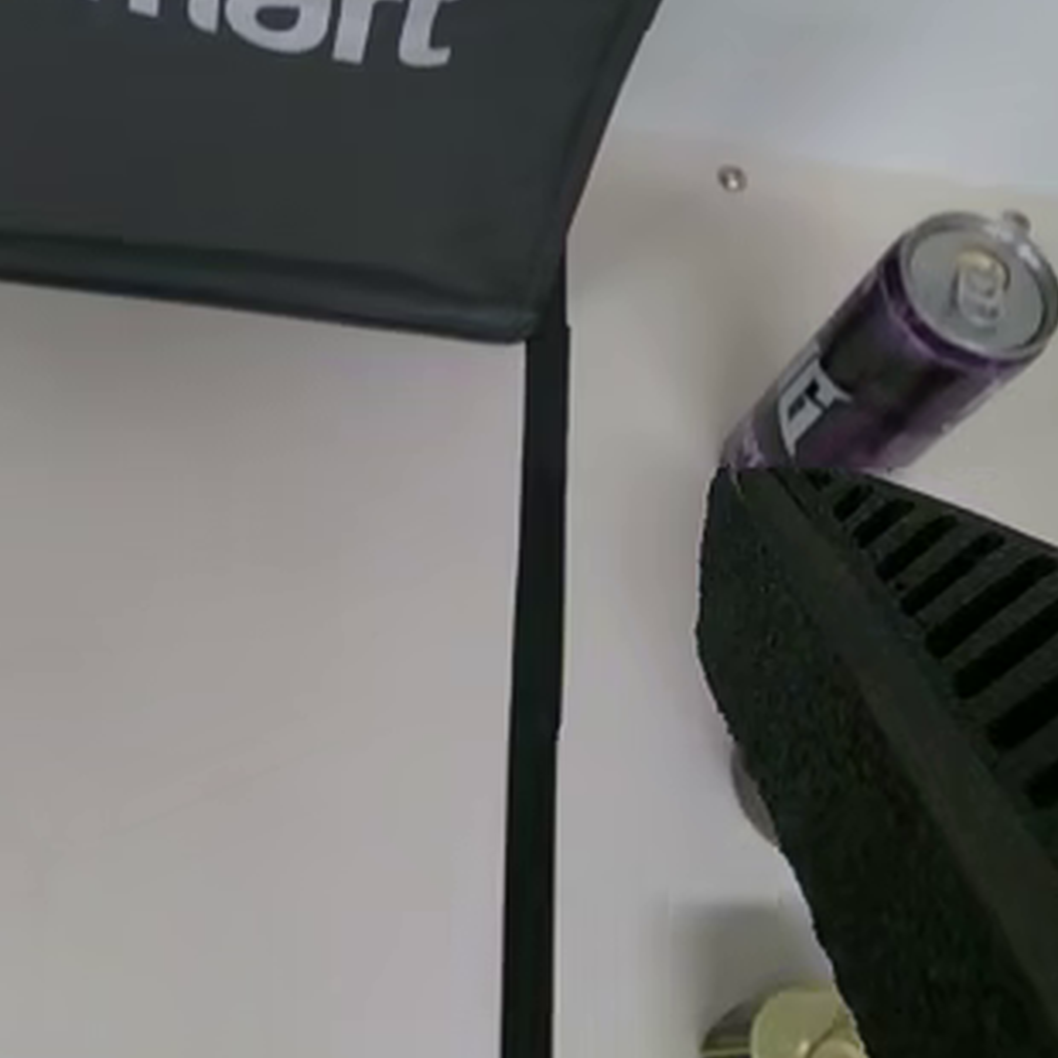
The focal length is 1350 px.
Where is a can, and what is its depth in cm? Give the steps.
Location: (899, 346)
Edge pixels: (840, 304), (947, 429)
Apparent span = sqrt((947 - 840)**2 + (429 - 304)**2) = 165 px
Real span ~ 5.4 cm
Depth = focal length * real span / apparent span = 1350 * 5.4 / 165 = 44.2 cm
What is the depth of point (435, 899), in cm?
46.3
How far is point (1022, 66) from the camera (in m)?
0.577
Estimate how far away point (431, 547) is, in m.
0.523
